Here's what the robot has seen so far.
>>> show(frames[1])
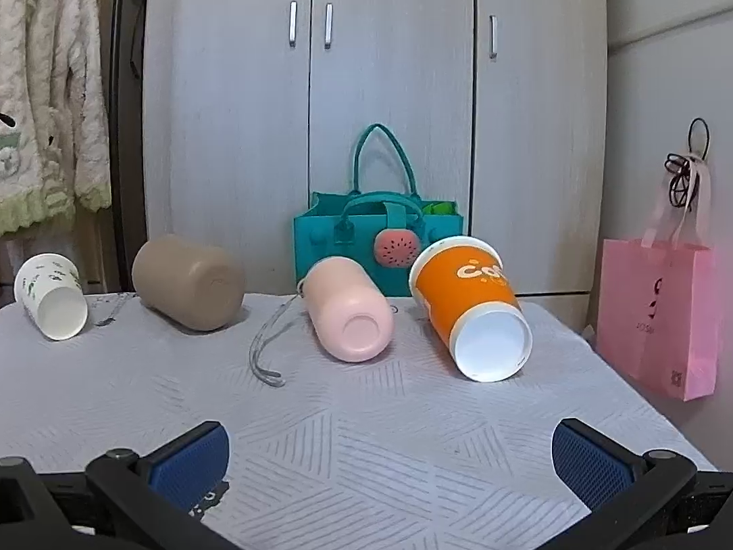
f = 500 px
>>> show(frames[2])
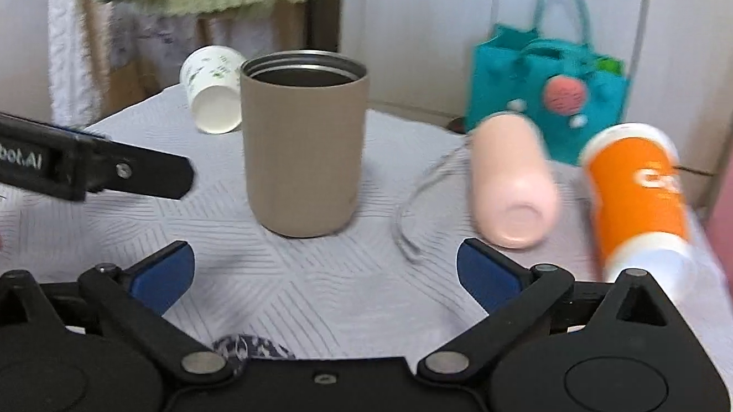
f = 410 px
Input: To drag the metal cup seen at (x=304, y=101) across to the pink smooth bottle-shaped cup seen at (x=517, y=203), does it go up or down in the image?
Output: down
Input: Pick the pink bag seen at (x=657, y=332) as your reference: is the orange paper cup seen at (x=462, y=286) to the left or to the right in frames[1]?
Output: left
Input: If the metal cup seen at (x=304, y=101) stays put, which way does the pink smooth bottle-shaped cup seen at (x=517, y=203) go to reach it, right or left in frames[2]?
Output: left
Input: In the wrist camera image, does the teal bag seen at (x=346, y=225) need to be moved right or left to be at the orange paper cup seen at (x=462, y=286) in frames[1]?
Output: right
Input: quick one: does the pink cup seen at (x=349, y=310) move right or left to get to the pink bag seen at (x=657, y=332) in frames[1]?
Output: right
